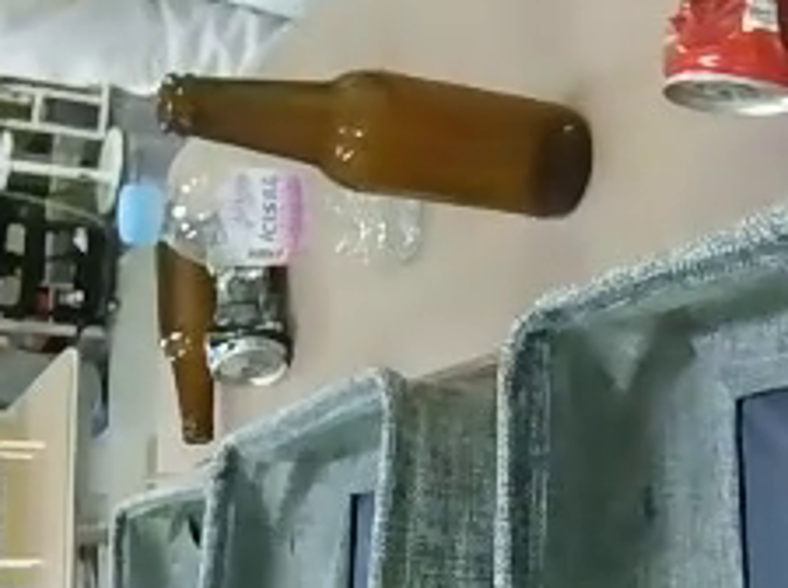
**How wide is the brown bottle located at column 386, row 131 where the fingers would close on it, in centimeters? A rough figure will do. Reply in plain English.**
To grasp the brown bottle located at column 386, row 131, the gripper must open about 5 cm.

